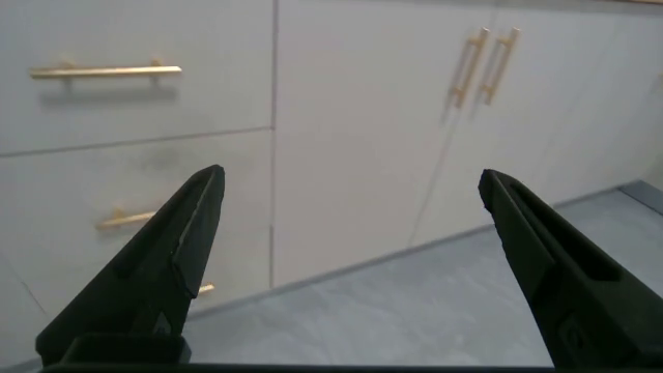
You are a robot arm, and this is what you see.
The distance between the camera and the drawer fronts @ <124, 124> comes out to 461 mm.
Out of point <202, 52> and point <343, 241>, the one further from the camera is point <343, 241>.
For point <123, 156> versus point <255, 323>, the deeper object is point <255, 323>.
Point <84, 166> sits 468 mm from the camera.
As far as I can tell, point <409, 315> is 958 mm from the camera.
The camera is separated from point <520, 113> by 867 mm.
